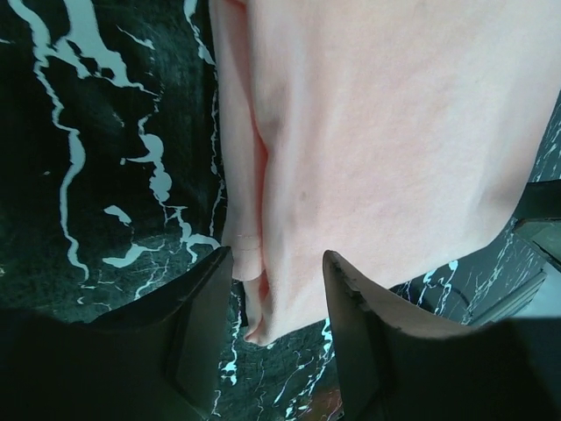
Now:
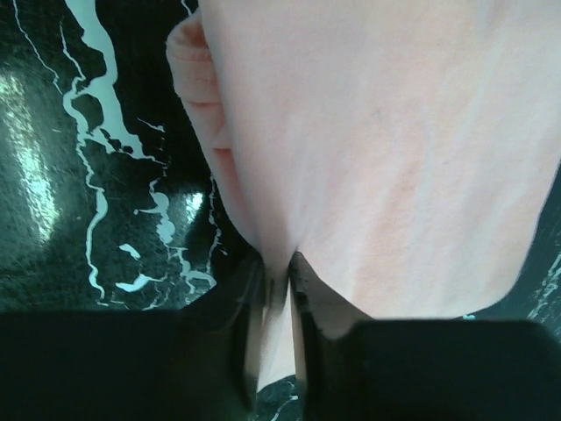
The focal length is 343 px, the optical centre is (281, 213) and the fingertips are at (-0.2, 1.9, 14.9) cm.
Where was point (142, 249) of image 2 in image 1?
[133, 211]
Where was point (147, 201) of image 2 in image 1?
[136, 146]
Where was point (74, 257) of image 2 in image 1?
[45, 228]
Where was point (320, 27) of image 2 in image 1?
out of view
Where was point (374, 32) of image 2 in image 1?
out of view
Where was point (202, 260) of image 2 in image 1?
[205, 220]
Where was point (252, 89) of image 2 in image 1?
out of view
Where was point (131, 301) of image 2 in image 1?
[123, 279]
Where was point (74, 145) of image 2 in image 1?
[30, 64]
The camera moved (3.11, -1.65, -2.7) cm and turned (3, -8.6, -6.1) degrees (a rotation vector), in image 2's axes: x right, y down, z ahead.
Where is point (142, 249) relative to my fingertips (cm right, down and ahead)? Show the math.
In image 1: (133, 211)
Lens distortion: small
Corrected for the turn = (133, 211) rotated by (-3, 8.6, 6.1) degrees = (191, 216)
Disparity in x = 191 − 142 = 49 px
Pixels from centre = 191 − 281 = -90 px
Depth = (focal length × move right − pixels from centre × move ahead) / disparity = (343 × 3.11 − (-90) × (-2.7)) / 49 = (1066.73 − 243) / 49 = 823.73 / 49 = 16.8 cm
Right of the camera = (x − centre x) × depth / focal length = (142 − 281) × 16.8 / 343 = -6.8 cm
Down from the camera = (y − centre y) × depth / focal length = (249 − 213) × 16.8 / 343 = 1.8 cm
Offset = (right, down, depth) − fingertips = (-6.8, 1.8, 16.8) − (-0.2, 1.9, 14.9) = (-6.6, -0.1, 1.9) cm
If I closed now, would that point be between the fingertips? no
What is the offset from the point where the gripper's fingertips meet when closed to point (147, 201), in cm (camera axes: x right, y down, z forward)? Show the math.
In image 1: (136, 146)
Lens distortion: small
Corrected for the turn = (136, 146) rotated by (-3, 8.6, 6.1) degrees = (201, 156)
Disparity in x = 201 − 147 = 54 px
Pixels from centre = 201 − 281 = -80 px
Depth = (focal length × move right − pixels from centre × move ahead) / disparity = (343 × 3.11 − (-80) × (-2.7)) / 54 = (1066.73 − 216) / 54 = 850.73 / 54 = 15.8 cm
Right of the camera = (x − centre x) × depth / focal length = (147 − 281) × 15.8 / 343 = -6.2 cm
Down from the camera = (y − centre y) × depth / focal length = (201 − 213) × 15.8 / 343 = -0.6 cm
Offset = (right, down, depth) − fingertips = (-6.2, -0.6, 15.8) − (-0.2, 1.9, 14.9) = (-6.0, -2.5, 0.9) cm
If I closed now, would that point be between the fingertips? no
